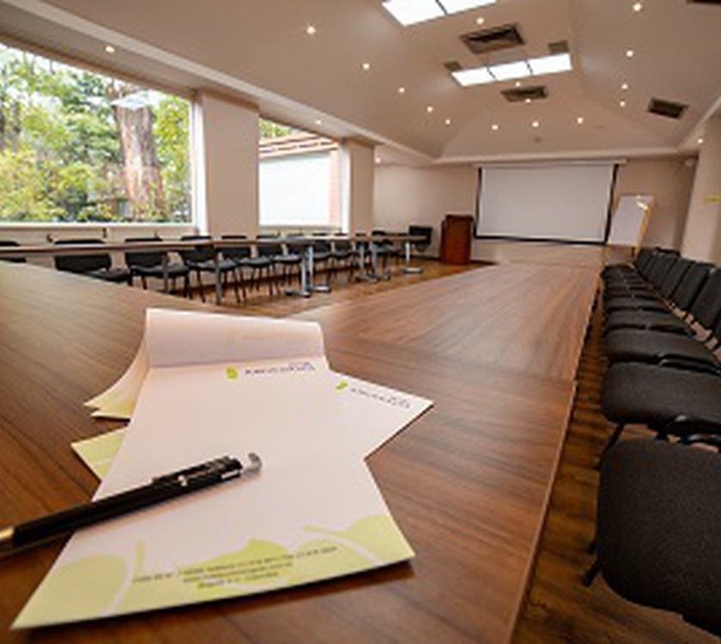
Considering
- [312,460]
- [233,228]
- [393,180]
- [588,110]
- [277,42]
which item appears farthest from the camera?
[393,180]

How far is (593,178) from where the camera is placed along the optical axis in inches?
396

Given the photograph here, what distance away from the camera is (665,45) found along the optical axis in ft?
16.8

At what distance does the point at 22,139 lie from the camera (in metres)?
4.57

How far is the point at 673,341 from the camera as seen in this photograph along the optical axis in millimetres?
2238

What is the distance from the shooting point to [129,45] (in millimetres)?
4328

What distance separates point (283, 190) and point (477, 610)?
10.2 metres

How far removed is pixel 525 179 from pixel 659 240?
338cm

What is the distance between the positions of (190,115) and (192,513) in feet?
22.6

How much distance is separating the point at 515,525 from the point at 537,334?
96 centimetres

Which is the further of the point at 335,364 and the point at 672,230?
the point at 672,230

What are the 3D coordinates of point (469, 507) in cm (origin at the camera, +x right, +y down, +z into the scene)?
(9, 16, 37)

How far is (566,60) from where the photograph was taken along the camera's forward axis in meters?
6.49

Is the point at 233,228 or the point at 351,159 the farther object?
the point at 351,159

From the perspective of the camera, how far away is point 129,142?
560cm

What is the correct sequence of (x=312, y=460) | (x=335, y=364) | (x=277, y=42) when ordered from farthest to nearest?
(x=277, y=42) > (x=335, y=364) > (x=312, y=460)

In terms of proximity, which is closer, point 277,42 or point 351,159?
point 277,42

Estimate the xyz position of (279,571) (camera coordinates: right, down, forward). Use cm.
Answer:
(-5, 16, 28)

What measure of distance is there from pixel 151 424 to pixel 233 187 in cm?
665

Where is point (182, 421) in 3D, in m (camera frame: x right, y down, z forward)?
(-0.19, 0.11, 0.45)

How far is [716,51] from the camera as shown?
190 inches

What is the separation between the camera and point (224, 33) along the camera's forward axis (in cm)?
455

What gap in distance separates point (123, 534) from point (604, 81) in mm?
8891
